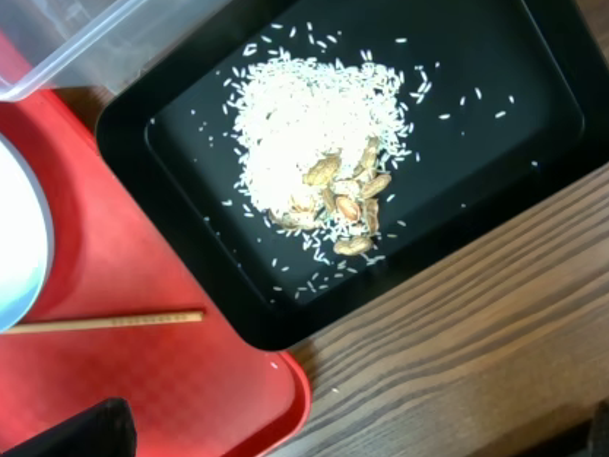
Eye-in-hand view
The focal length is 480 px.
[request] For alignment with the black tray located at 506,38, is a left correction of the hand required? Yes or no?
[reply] No.
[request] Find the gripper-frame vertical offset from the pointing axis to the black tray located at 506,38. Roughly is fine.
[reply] 7 centimetres up.
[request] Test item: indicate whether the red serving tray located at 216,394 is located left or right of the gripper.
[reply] Left.
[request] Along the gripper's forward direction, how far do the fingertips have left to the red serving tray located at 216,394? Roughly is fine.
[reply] 22 centimetres.
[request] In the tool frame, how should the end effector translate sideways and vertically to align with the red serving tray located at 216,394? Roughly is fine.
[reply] 12 centimetres left, then 19 centimetres down.
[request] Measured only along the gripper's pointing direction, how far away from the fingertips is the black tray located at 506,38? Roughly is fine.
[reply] 24 centimetres.
